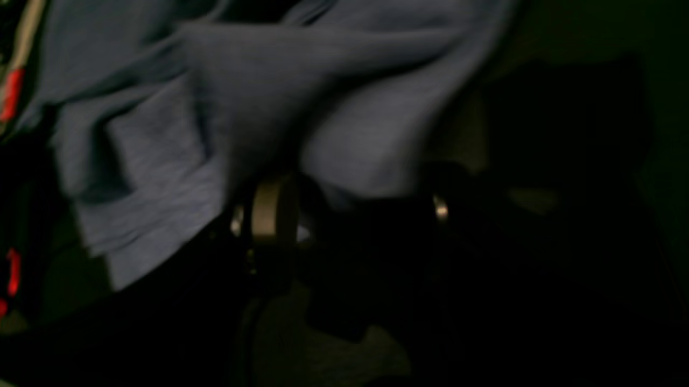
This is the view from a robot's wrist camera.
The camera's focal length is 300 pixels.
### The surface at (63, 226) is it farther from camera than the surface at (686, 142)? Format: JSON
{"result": true}

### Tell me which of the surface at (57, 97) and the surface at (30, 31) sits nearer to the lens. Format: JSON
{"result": "surface at (57, 97)"}

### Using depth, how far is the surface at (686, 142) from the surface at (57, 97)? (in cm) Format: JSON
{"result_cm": 31.6}

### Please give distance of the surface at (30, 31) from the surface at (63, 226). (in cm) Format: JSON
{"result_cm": 16.8}

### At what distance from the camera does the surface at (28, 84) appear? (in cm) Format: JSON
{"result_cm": 22.6}

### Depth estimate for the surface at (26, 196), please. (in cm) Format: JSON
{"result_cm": 22.1}

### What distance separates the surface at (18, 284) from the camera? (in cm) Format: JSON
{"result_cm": 22.5}

